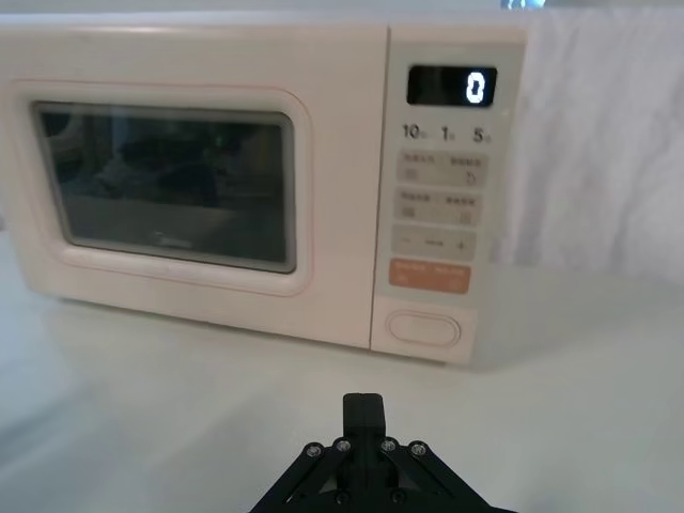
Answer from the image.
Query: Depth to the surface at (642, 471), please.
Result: Approx. 0.264 m
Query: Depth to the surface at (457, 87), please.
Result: Approx. 0.252 m
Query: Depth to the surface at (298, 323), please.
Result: Approx. 0.353 m
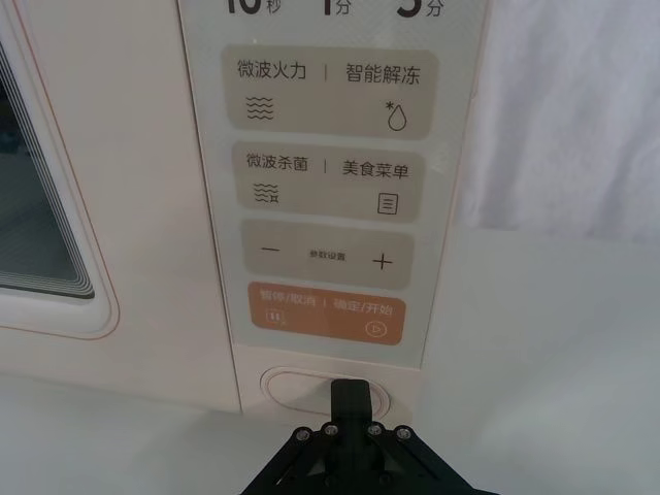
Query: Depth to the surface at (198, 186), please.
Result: Approx. 0.132 m
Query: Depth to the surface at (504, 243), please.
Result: Approx. 0.364 m
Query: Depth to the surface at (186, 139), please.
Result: Approx. 0.124 m
